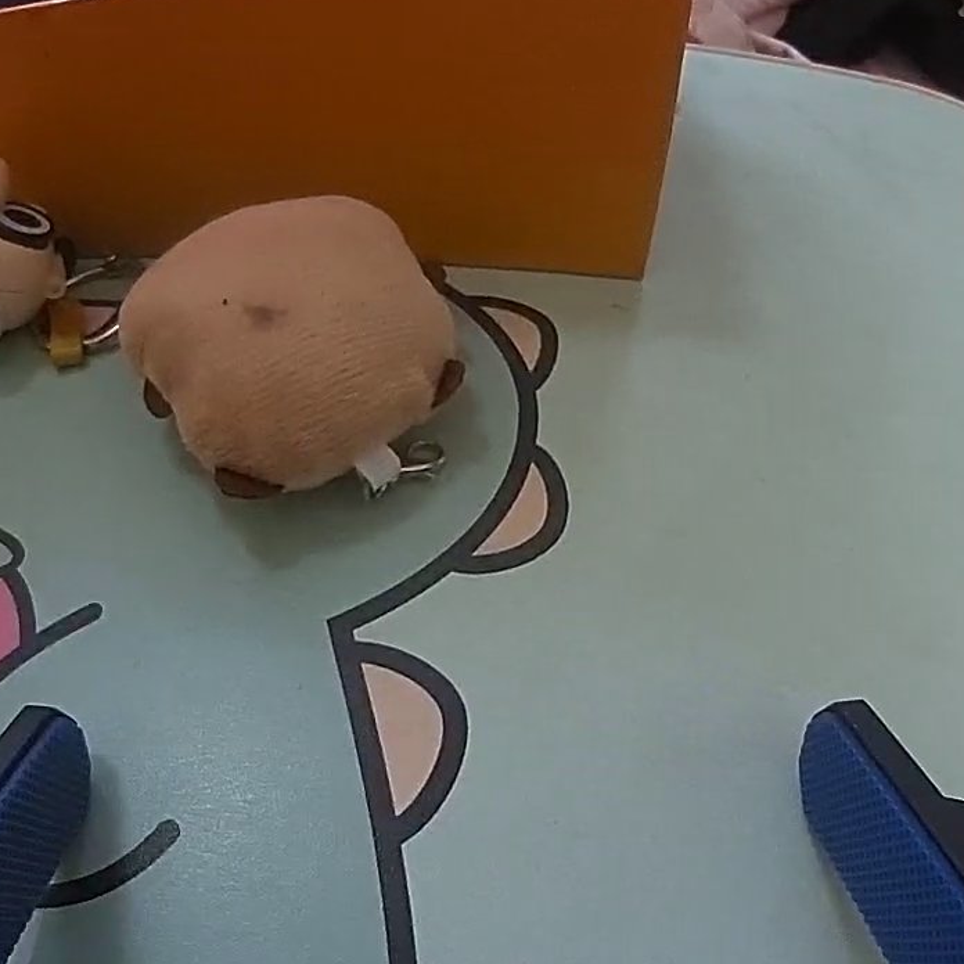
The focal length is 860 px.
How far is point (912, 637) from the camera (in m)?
0.126
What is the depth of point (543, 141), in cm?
15.7
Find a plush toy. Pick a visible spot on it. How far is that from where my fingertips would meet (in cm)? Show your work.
Where the fingertips would meet: pixel (442, 699), depth: about 12.9 cm
Plush toy: pixel (292, 335), depth: about 13.0 cm
Ahead = object depth - fingertip depth = 13.0 - 12.9 = 0.1 cm
Right of the fingertips: about -2.3 cm
Down from the fingertips: about -5.6 cm
Distance = sqrt(ahead^2 + right^2 + down^2) = sqrt(0.1^2 + (-2.3)^2 + (-5.6)^2) = 6.1 cm
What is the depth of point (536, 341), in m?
0.172
